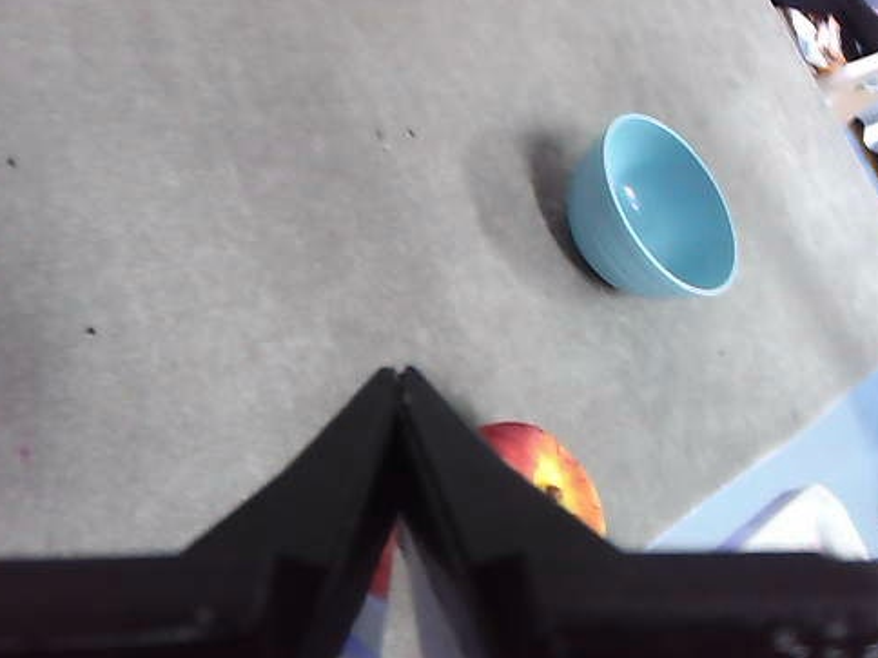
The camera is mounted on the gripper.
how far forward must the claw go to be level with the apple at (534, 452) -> Approx. 18.6 centimeters.
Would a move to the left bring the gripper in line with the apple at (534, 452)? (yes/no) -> No
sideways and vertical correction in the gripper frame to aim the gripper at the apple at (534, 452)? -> Right by 5.7 centimeters, down by 13.8 centimeters.
